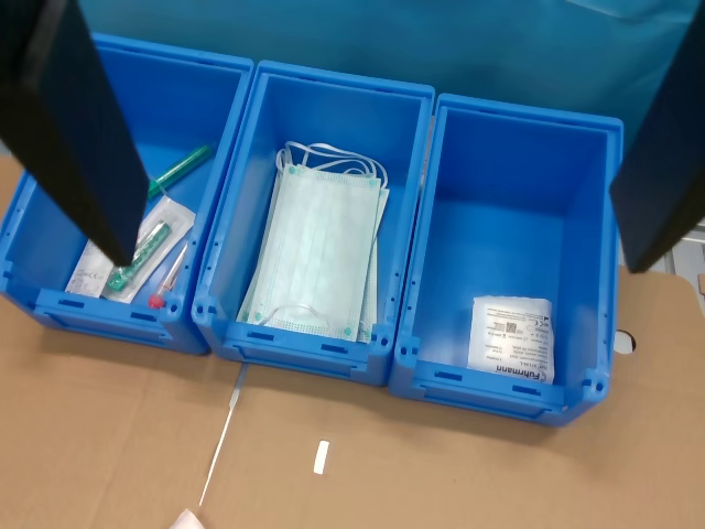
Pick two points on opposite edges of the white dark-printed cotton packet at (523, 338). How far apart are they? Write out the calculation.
True size ~ 6.9 cm
Opposite edges: (471, 333), (553, 341)
Apparent size = sqrt((553 - 471)**2 + (341 - 333)**2) = 82 px
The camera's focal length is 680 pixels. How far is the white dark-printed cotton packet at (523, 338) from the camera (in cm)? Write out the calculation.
Depth = focal length * true size / apparent size = 680 * 6.9 / 82 = 57.2 cm
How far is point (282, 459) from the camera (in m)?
0.545
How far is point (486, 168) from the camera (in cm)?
62.2
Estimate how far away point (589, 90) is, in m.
0.649
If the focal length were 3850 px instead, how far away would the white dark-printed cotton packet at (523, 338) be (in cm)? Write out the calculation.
Depth = focal length * true size / apparent size = 3850 * 6.9 / 82 = 324.0 cm
